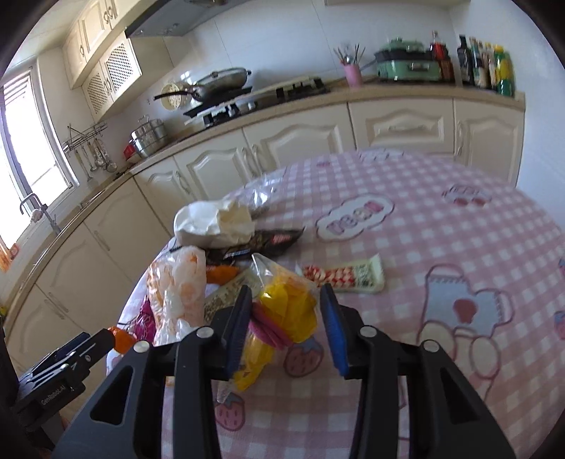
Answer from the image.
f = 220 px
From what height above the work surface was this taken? The lens's height over the work surface is 0.146 meters.
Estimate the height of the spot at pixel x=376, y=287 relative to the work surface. The spot at pixel x=376, y=287 is 0.000 meters above the work surface.
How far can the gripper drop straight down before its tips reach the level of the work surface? The tool tip's height over the work surface is 0.039 meters.
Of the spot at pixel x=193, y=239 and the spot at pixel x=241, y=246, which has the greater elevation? The one that's higher is the spot at pixel x=193, y=239.
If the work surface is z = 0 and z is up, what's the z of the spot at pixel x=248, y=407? Measured up from the work surface, the spot at pixel x=248, y=407 is at 0.000 meters.
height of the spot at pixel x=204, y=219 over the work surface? Relative to the work surface, the height of the spot at pixel x=204, y=219 is 0.053 meters.
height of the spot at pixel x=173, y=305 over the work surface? The spot at pixel x=173, y=305 is 0.052 meters above the work surface.
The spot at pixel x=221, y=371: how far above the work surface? The spot at pixel x=221, y=371 is 0.083 meters above the work surface.
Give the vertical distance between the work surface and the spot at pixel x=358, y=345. Measured up from the work surface, the spot at pixel x=358, y=345 is at 0.066 meters.
